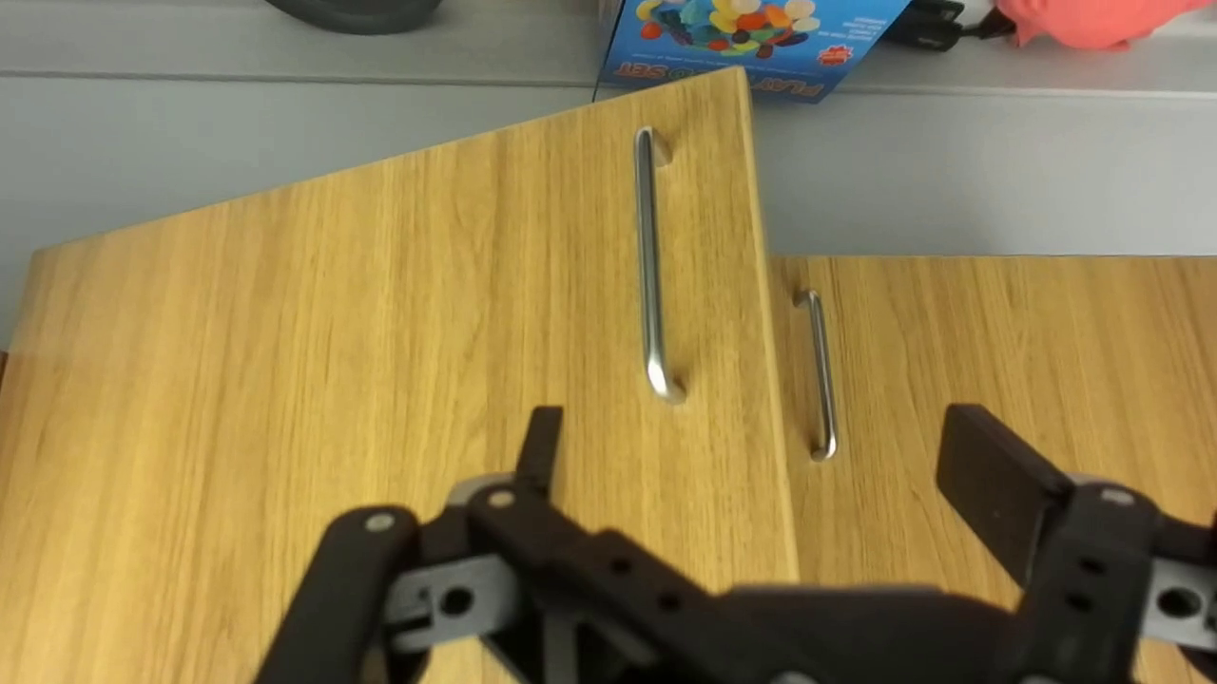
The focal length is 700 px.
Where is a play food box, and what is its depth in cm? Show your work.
Pixel: (796, 41)
Edge pixels: (607, 51), (866, 51)
Size in pixels = 866 - 607 = 259 px
True size: about 28.2 cm
Distance from the camera = focal length * true size / size in pixels = 700 * 28.2 / 259 = 76.2 cm
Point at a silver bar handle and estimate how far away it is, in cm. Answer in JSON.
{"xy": [652, 155], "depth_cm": 29.2}
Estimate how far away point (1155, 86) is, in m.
0.95
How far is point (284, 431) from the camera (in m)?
0.34
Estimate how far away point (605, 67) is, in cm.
78.0
